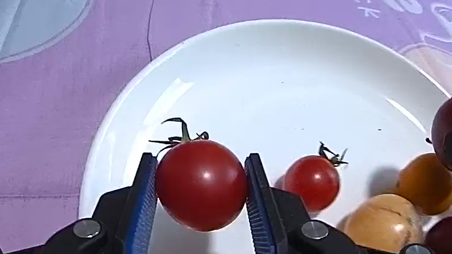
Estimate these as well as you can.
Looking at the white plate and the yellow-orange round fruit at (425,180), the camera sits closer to the yellow-orange round fruit.
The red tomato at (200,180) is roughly 3.1 centimetres across.
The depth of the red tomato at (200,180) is 10.7 centimetres.
